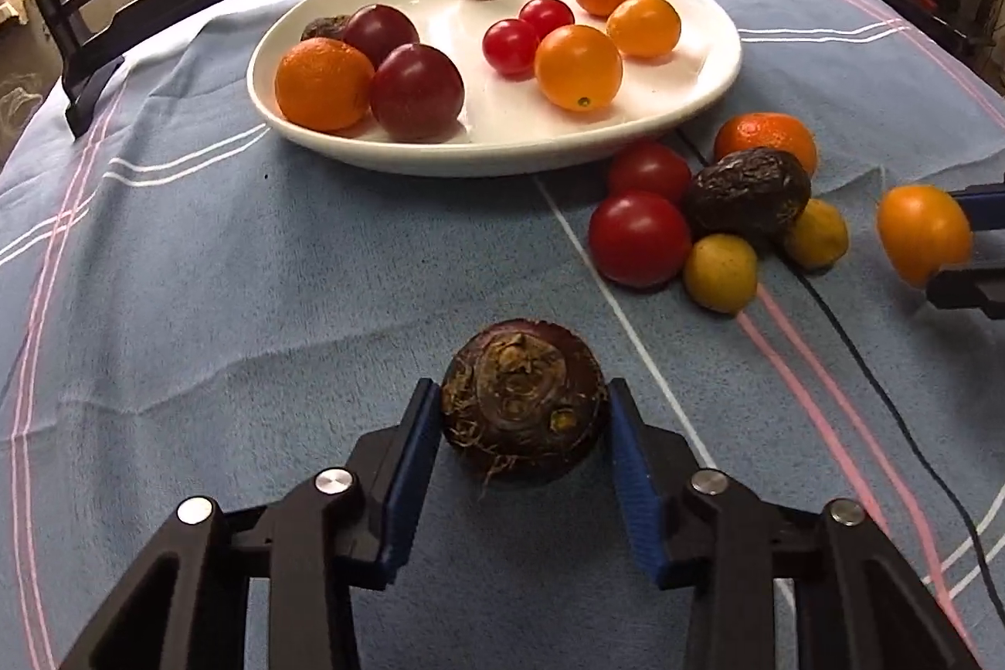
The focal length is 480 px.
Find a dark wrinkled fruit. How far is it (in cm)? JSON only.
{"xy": [524, 396], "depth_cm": 10.5}
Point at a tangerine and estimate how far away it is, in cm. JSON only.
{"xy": [323, 78], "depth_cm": 16.8}
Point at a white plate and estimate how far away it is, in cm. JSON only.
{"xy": [503, 127], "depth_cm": 19.5}
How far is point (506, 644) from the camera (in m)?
0.092
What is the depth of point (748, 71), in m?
0.236
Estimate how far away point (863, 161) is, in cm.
18.1
